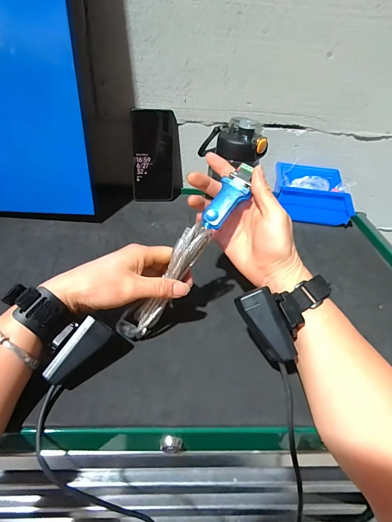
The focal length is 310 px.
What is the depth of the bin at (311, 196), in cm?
58.4
